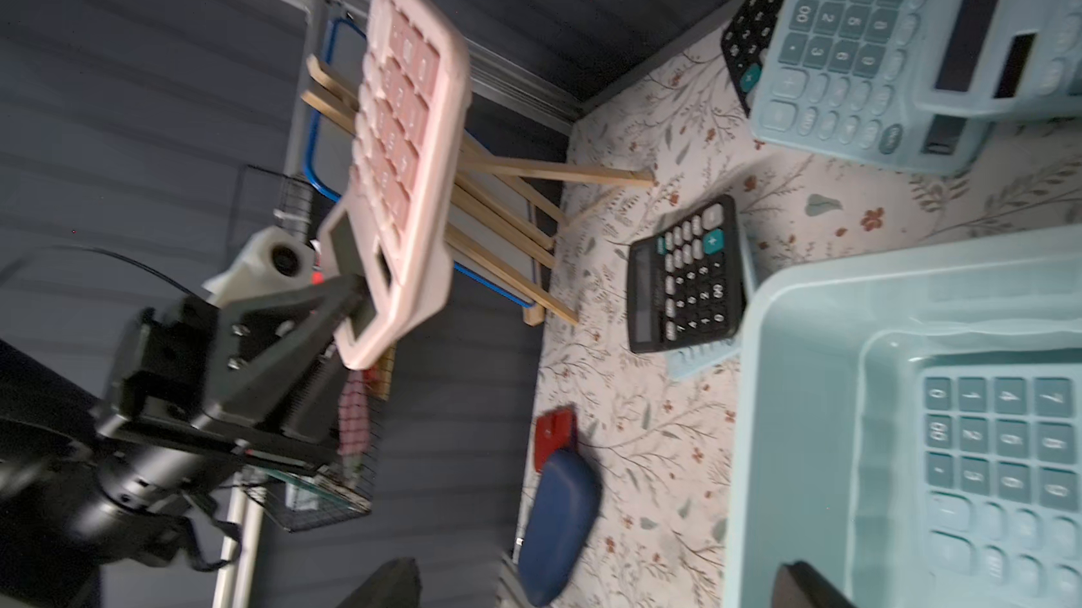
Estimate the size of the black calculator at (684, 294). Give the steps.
Real size ≈ 12.0 cm
Opposite edges: (679, 220), (689, 346)
Apparent size = √((689 − 679)² + (346 − 220)²) = 126 px
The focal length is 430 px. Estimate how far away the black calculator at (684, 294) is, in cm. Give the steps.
Distance = focal length × real size / apparent size = 430 × 12.0 / 126 = 41.0 cm
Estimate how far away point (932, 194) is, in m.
0.302
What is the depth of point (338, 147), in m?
0.381
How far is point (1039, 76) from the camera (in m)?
0.242
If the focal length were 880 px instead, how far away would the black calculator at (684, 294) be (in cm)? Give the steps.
Distance = focal length × real size / apparent size = 880 × 12.0 / 126 = 83.8 cm
